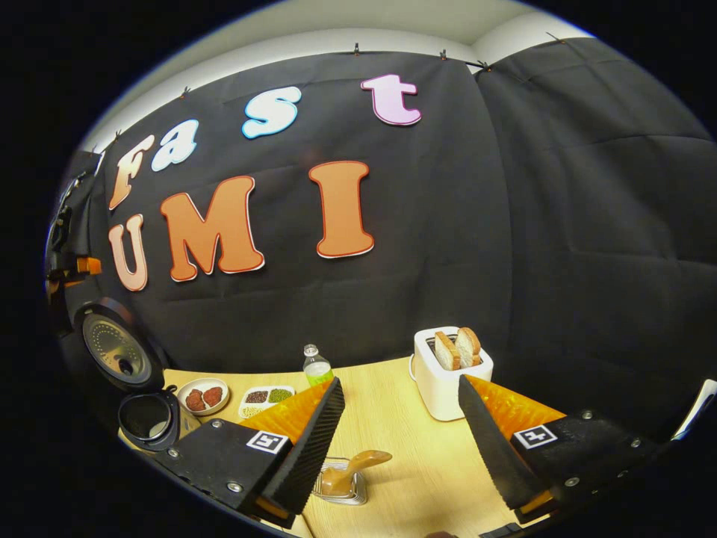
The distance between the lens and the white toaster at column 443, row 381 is 33.9 cm.
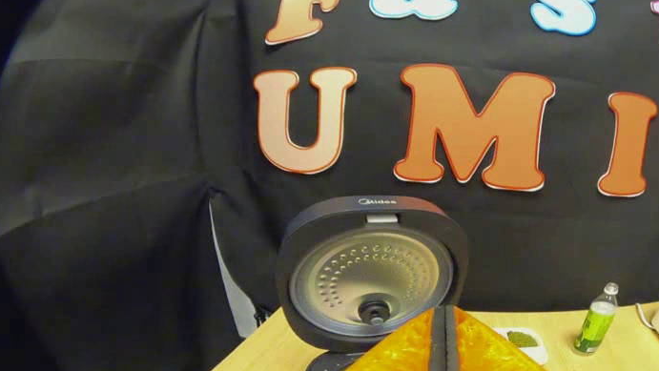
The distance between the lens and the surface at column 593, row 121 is 49.2 cm.
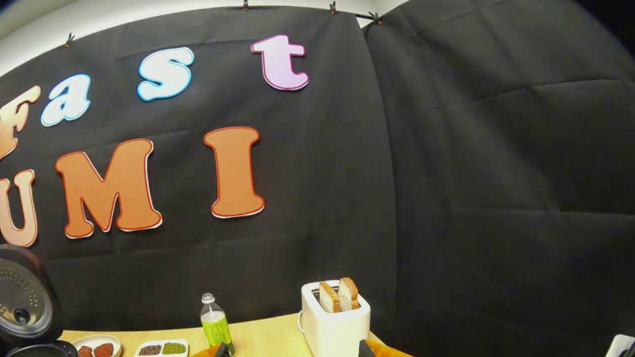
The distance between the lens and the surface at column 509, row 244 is 54.7 cm.
